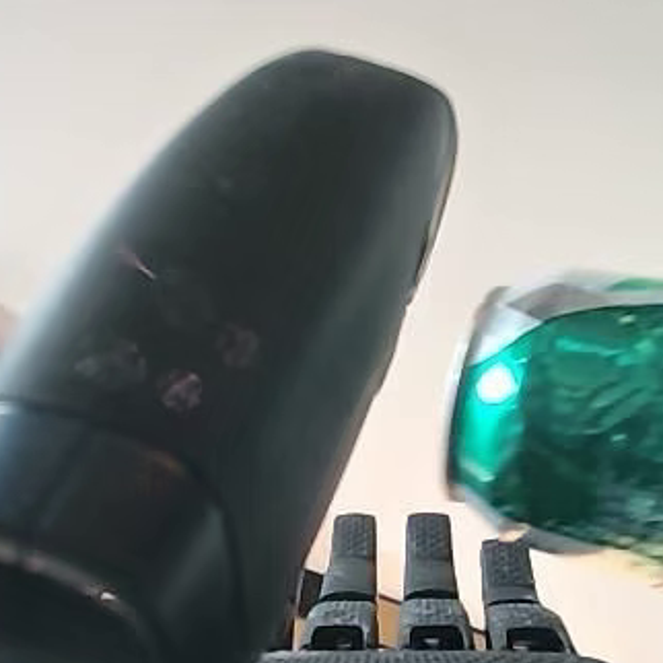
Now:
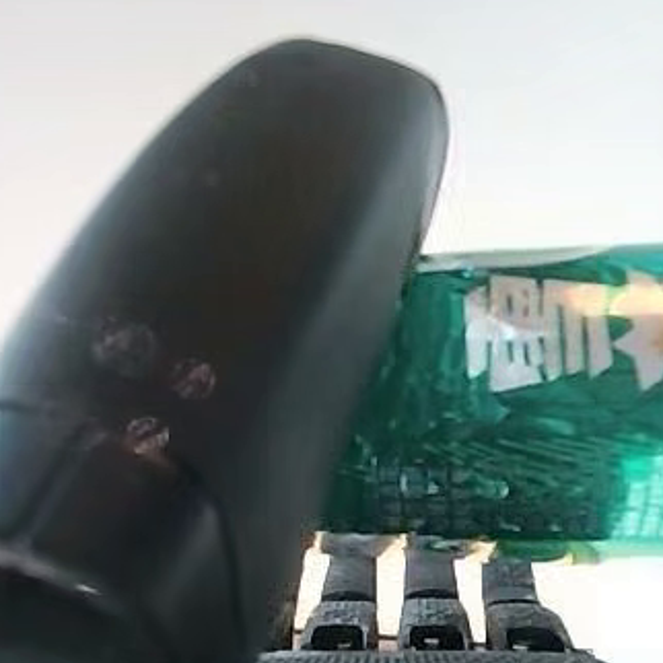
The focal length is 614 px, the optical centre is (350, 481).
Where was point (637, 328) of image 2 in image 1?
out of view
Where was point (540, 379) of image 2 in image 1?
out of view
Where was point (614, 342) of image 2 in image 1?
out of view
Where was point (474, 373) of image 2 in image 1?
out of view
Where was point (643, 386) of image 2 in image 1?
out of view
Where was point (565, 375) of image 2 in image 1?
out of view
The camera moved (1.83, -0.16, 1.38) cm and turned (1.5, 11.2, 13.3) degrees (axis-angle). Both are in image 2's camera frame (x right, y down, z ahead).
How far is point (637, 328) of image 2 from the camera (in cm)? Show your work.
Same point in image 1: out of view, so can't triangulate
Depth by eye ≈ 8.8 cm
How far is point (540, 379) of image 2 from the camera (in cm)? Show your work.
Same point in image 1: out of view, so can't triangulate
Depth by eye ≈ 9.0 cm
